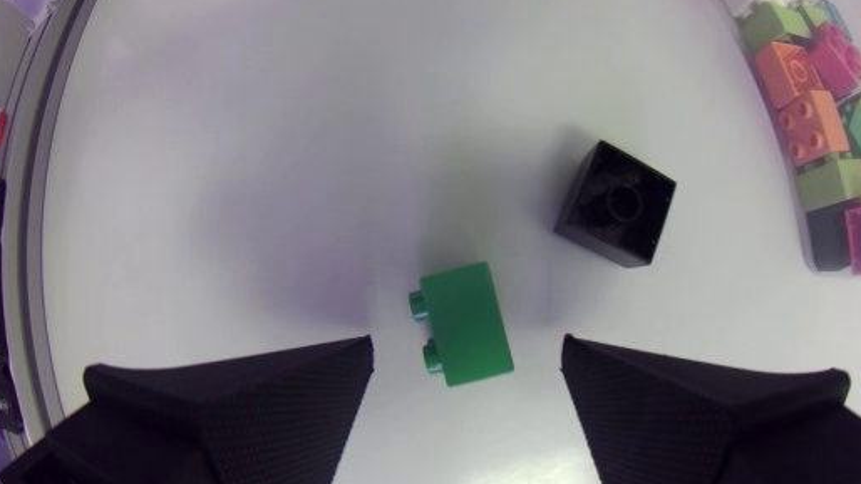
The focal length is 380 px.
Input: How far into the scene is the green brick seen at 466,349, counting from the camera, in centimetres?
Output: 10.0 centimetres
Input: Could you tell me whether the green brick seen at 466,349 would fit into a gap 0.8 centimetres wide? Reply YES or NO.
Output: NO
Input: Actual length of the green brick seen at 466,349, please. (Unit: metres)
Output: 0.031 metres
